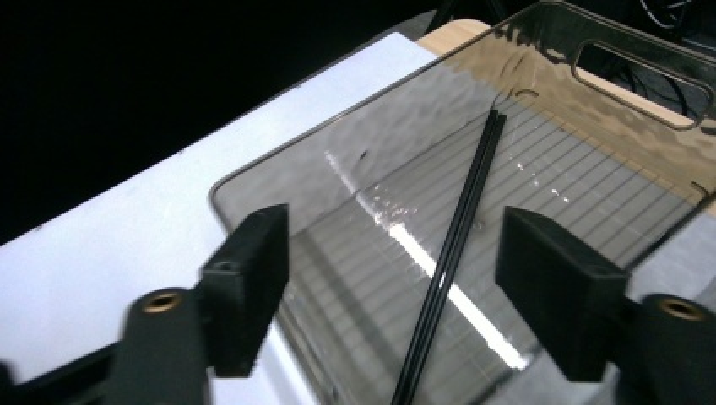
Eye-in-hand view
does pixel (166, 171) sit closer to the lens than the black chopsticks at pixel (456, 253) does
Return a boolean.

false

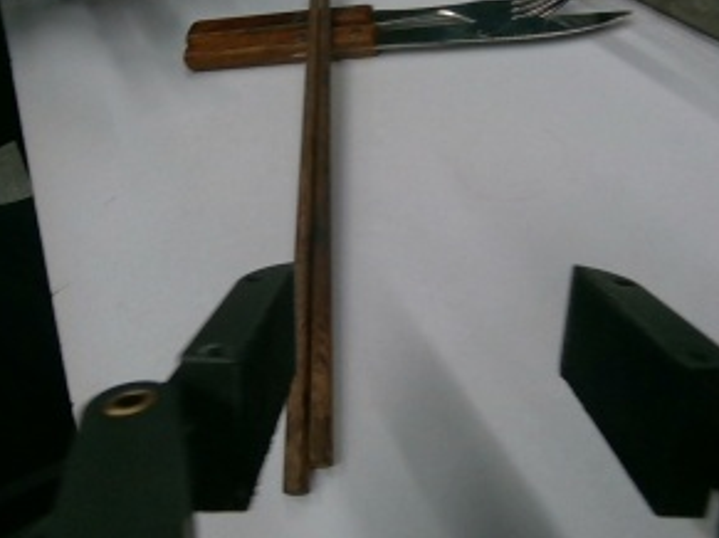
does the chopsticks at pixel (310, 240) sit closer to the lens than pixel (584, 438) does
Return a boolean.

false

